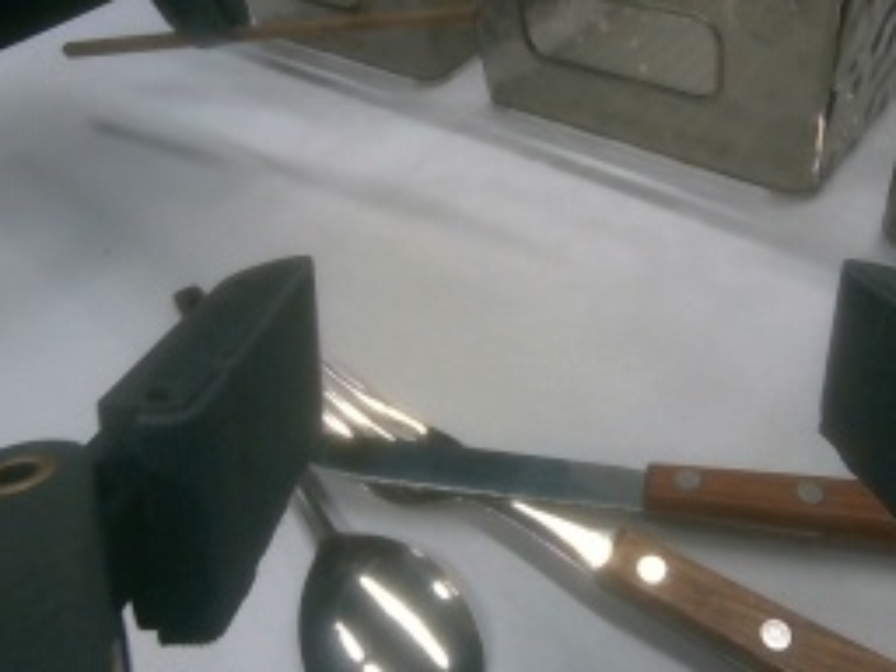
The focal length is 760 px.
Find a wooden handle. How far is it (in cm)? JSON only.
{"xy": [827, 505], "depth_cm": 16.7}
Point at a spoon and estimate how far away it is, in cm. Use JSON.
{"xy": [383, 610], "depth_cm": 17.8}
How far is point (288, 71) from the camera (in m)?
0.397
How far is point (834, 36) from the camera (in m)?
0.217
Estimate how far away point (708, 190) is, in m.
0.272
